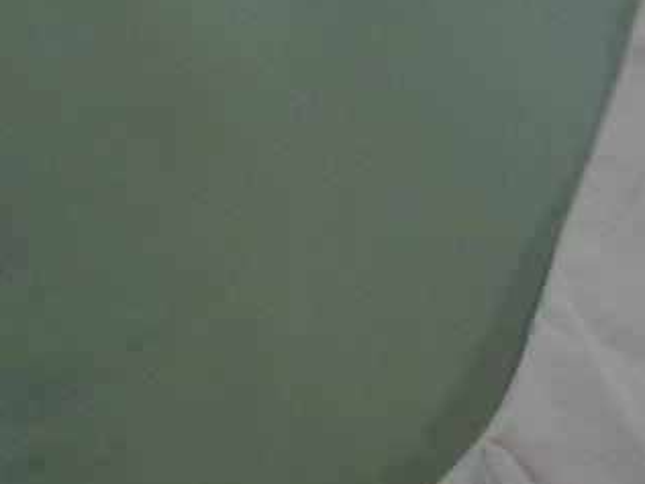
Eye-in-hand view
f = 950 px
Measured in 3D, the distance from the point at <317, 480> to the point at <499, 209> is eight centimetres.
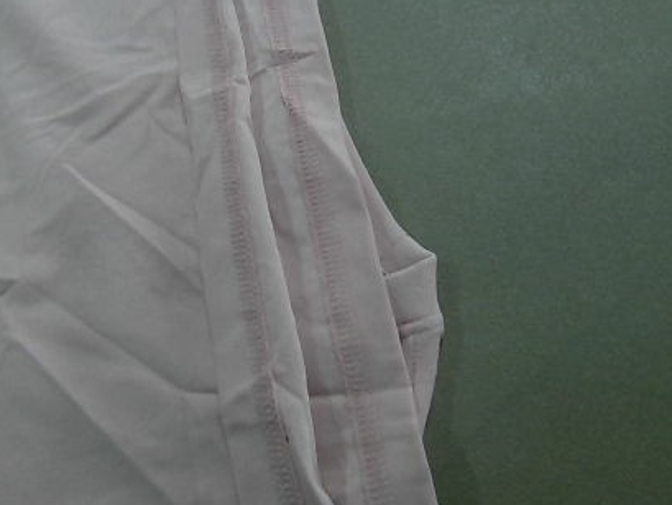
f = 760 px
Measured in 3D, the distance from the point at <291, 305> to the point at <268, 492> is six centimetres.
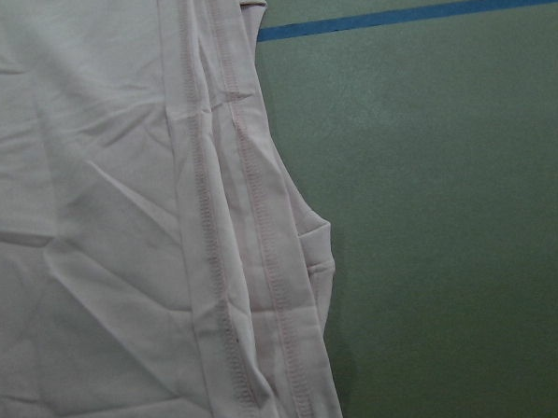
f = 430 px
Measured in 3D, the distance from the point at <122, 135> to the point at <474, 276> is twenty centimetres.
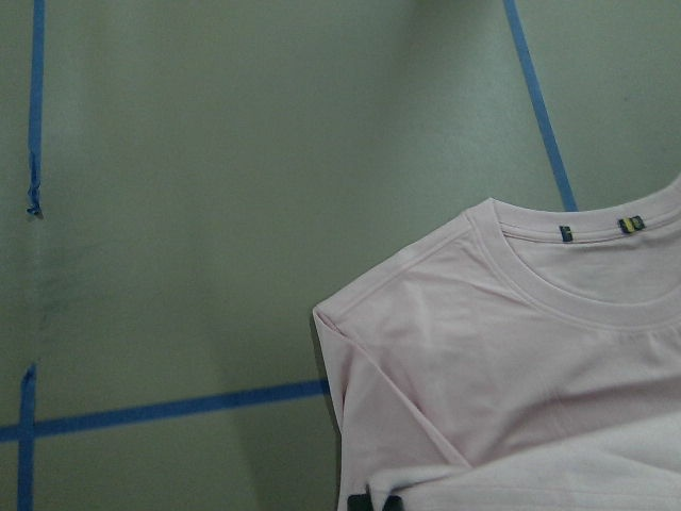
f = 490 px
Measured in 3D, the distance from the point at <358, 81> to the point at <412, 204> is eleven centimetres.
